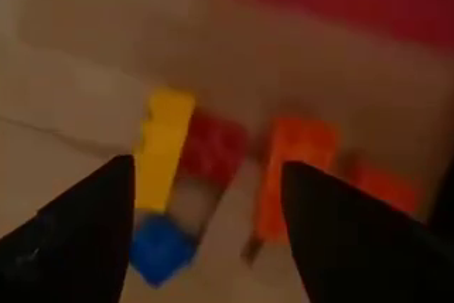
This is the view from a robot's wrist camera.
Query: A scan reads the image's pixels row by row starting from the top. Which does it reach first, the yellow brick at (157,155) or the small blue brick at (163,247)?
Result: the yellow brick
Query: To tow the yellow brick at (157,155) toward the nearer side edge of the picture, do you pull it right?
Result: no
